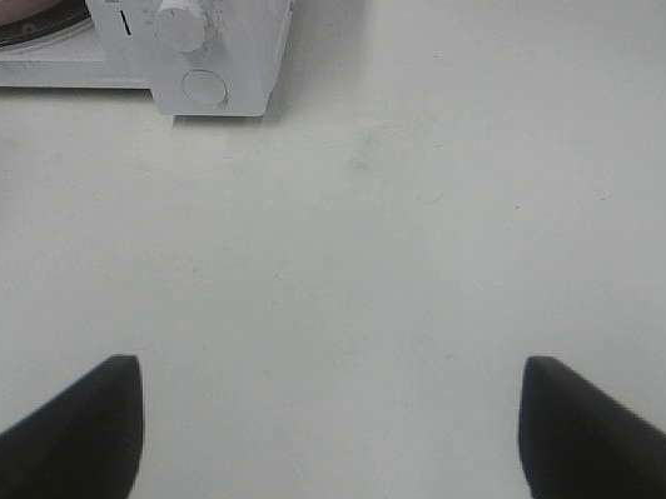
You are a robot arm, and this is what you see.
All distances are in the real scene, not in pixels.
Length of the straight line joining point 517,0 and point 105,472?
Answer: 0.662 m
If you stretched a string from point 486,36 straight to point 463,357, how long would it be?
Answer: 0.358 m
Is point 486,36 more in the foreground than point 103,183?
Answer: no
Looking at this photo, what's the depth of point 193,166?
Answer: 0.514 m
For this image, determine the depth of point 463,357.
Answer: 0.390 m
